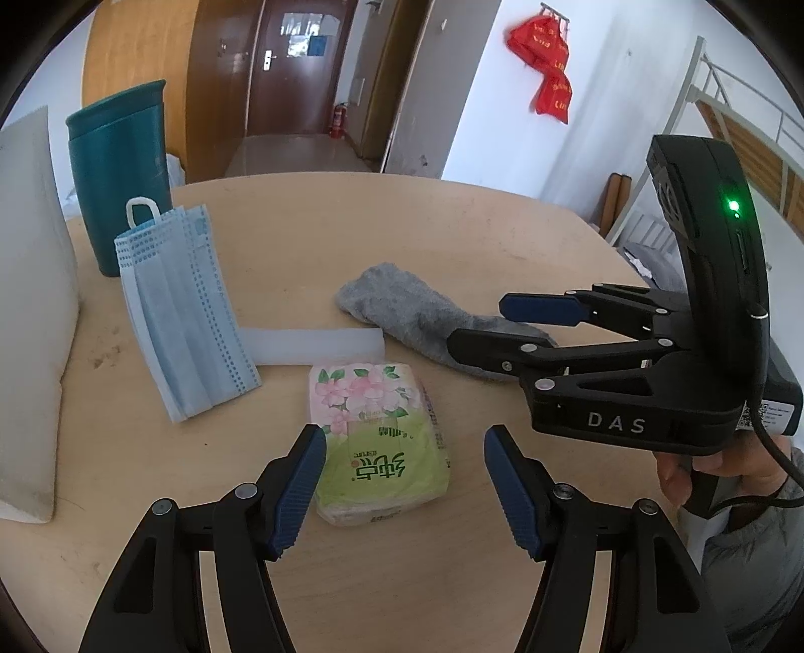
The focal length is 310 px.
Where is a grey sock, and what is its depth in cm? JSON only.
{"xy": [389, 298], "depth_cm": 18.3}
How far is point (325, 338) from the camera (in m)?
0.162
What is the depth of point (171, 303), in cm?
9.6
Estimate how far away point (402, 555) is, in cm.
11.0
